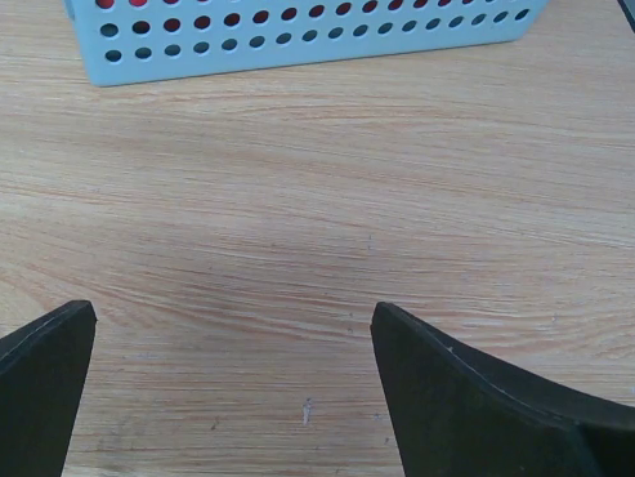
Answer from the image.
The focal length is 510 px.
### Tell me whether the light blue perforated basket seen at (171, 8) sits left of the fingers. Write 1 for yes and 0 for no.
1

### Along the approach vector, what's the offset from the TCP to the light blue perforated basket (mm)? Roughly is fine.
Roughly 154 mm.

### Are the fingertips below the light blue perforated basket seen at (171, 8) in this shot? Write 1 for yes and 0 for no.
1.

